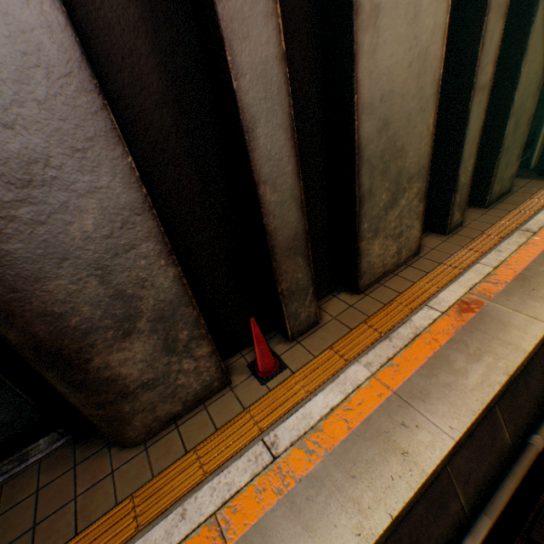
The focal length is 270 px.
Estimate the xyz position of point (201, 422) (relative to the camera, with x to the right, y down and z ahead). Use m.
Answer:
(-0.77, 1.66, 2.99)

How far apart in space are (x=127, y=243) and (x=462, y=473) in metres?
3.90

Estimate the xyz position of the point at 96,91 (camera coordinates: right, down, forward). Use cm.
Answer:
(-108, -111, 167)

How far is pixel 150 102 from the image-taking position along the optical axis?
2.14 metres

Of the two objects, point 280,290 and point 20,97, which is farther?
point 280,290

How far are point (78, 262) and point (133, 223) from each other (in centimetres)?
46

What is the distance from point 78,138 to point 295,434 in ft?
9.91

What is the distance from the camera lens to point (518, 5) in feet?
13.4

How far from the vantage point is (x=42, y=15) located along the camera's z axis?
145 centimetres

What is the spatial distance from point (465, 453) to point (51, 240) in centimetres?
421

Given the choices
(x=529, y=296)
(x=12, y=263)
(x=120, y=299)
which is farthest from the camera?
(x=529, y=296)

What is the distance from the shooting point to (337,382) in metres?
3.08

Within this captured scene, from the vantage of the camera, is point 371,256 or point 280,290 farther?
point 371,256

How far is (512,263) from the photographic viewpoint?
4160 millimetres

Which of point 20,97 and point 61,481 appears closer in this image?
point 20,97

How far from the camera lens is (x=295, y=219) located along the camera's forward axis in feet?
9.60

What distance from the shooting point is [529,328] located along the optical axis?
3199mm

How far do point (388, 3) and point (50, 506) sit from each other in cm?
577

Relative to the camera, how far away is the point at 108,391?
8.09 feet

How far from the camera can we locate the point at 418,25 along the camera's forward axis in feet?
9.49

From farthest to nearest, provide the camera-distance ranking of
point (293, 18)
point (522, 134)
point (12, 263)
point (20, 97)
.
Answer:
point (522, 134), point (293, 18), point (12, 263), point (20, 97)

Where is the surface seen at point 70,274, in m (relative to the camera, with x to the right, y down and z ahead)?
(-1.45, 0.02, 1.96)

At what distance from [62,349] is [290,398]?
2.20 meters
